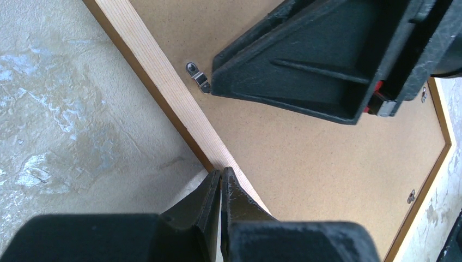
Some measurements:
(1) What's the distance from the claw tips to the small metal clip at [198, 76] (centimeters)? Answer in a sentence.
Solution: The Euclidean distance from the gripper fingertips to the small metal clip at [198, 76] is 6.3cm.
(2) Sideways adjustment for the brown backing board at [311, 182] (centimeters)? Answer in a sentence.
Solution: The lateral move that lines the hand up with the brown backing board at [311, 182] is 7.8cm right.
(3) gripper pushed 4cm where it points... still short of the brown backing board at [311, 182]? (Y/N)
Solution: N
